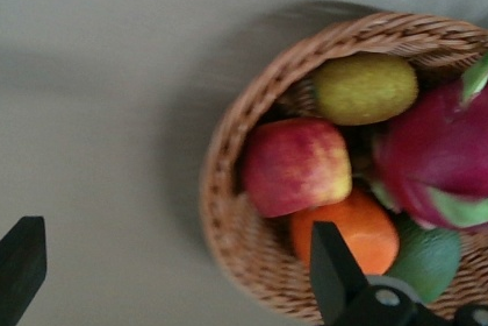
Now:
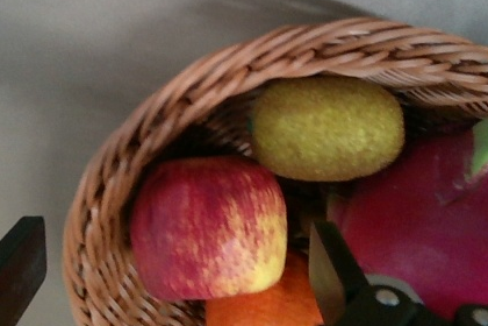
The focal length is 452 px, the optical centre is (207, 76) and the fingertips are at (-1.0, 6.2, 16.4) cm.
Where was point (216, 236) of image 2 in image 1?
[308, 163]
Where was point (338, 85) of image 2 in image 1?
[371, 58]
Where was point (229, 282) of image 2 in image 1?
[321, 191]
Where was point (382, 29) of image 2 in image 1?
[395, 18]
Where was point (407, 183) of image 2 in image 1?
[424, 115]
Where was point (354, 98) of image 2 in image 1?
[383, 64]
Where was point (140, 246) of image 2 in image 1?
[255, 180]
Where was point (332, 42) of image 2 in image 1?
[365, 30]
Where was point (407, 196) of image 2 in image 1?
[425, 122]
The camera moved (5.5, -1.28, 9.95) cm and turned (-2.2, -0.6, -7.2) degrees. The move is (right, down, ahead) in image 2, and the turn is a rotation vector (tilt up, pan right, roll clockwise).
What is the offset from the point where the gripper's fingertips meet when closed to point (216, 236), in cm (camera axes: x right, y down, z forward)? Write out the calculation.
Match in image 1: (308, 163)
Lens distortion: small
Corrected for the turn = (308, 163) rotated by (2.2, 0.6, 7.2) degrees = (302, 158)
Parallax in x = 302 - 216 = 86 px
Pixels from centre = 302 - 207 = 95 px
Depth = (focal length * move right - pixels from centre * move ahead) / parallax = (452 * 5.5 - 95 * 9.95) / 86 = (2486 - 945.25) / 86 = 1540.75 / 86 = 17.9 cm
Right of the camera = (x - centre x) * depth / focal length = (216 - 207) * 17.9 / 452 = 0.4 cm
Down from the camera = (y - centre y) * depth / focal length = (236 - 76) * 17.9 / 452 = 6.3 cm
From the fingertips = (right, down, depth) - fingertips = (0.4, 6.3, 17.9) - (-1.0, 6.2, 16.4) = (1.4, 0.1, 1.5) cm
If I closed now, would that point be between the fingertips? maybe
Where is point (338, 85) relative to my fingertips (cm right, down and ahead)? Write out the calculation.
Match in image 1: (371, 58)
Lens distortion: small
Corrected for the turn = (371, 58) rotated by (2.2, 0.6, 7.2) degrees = (379, 62)
Parallax in x = 379 - 338 = 41 px
Pixels from centre = 379 - 207 = 172 px
Depth = (focal length * move right - pixels from centre * move ahead) / parallax = (452 * 5.5 - 172 * 9.95) / 41 = (2486 - 1711.4) / 41 = 774.6 / 41 = 18.9 cm
Right of the camera = (x - centre x) * depth / focal length = (338 - 207) * 18.9 / 452 = 5.5 cm
Down from the camera = (y - centre y) * depth / focal length = (85 - 76) * 18.9 / 452 = 0.4 cm
From the fingertips = (right, down, depth) - fingertips = (5.5, 0.4, 18.9) - (-1.0, 6.2, 16.4) = (6.5, -5.8, 2.5) cm
If I closed now, would that point be between the fingertips? no
